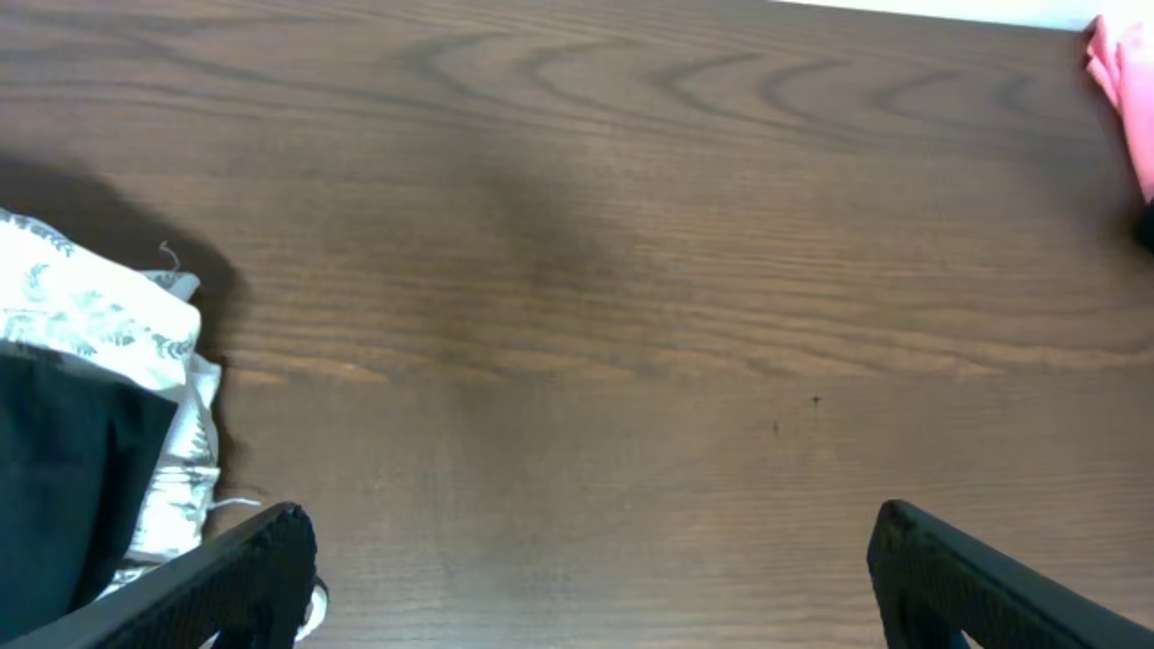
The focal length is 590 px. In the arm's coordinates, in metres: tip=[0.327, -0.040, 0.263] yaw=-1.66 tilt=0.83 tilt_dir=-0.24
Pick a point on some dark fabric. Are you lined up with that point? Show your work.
Dark fabric: pixel (82, 424)
Spot straight below the gripper: (500, 539)
Error right in the image ≈ -0.186 m
Error up in the image ≈ 0.043 m
Image right, in the arm's axes = (cos(yaw), sin(yaw)) = (cos(-1.66), sin(-1.66)) = (-0.089, -0.996)
Image up, in the arm's axes = (-sin(yaw), cos(yaw)) = (0.996, -0.089)
Move = error right × image right + error up × image up = -0.186 × (-0.089, -0.996) + 0.043 × (0.996, -0.089) = (0.059, 0.181) m
New position = tip + move = (0.327, -0.040) + (0.059, 0.181) = (0.386, 0.141) m
Length of the move = √(0.059² + 0.181²) = 0.190 m
Lined up (within 0.02 m)? 0.190 ≥ 0.02, so no
